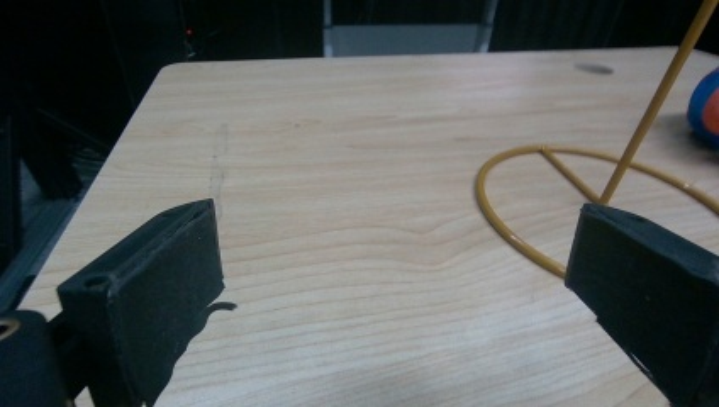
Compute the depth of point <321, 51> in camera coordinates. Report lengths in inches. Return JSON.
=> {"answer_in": 65.4}
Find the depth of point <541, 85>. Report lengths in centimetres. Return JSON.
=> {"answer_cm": 43.4}
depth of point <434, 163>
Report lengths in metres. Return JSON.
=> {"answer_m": 0.279}
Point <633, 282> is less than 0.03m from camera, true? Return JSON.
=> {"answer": false}
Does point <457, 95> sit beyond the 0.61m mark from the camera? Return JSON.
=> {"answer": false}
